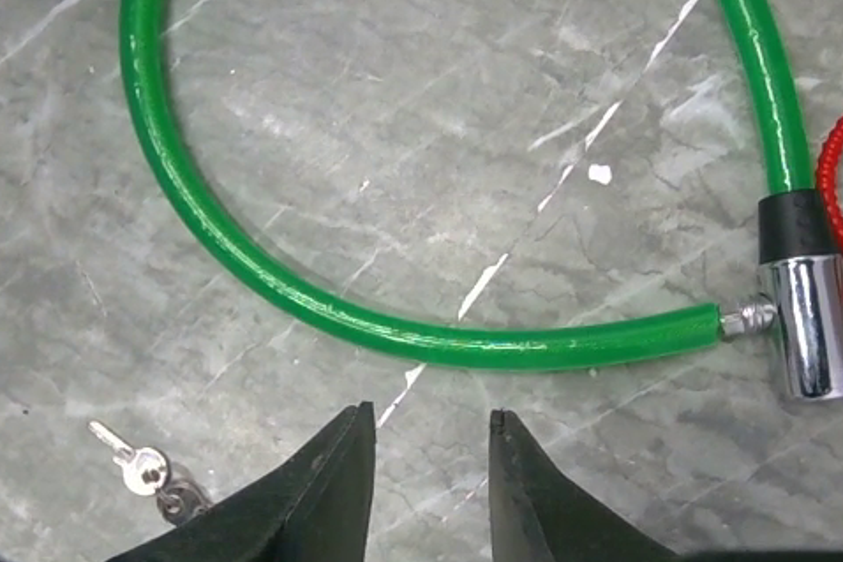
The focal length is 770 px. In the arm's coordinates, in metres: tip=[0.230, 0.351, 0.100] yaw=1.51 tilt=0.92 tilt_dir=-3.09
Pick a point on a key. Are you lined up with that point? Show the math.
Key: pixel (143, 464)
Spot straight below the gripper: (482, 400)
Gap right in the picture ≈ -0.112 m
Gap up in the picture ≈ -0.021 m
Picture right, in the arm's axes = (cos(yaw), sin(yaw)) = (cos(1.51), sin(1.51)) = (0.061, 0.998)
Picture up, in the arm's axes = (-sin(yaw), cos(yaw)) = (-0.998, 0.061)
Move = gap right * picture right + gap up * picture up = -0.112 * (0.061, 0.998) + (-0.021) * (-0.998, 0.061) = (0.014, -0.113) m
New position = tip + move = (0.230, 0.351) + (0.014, -0.113) = (0.244, 0.238) m
Distance to move = sqrt(0.014^2 + (-0.113)^2) = 0.114 m
Lined up (within 0.02 m)? 0.114 >= 0.02, so no
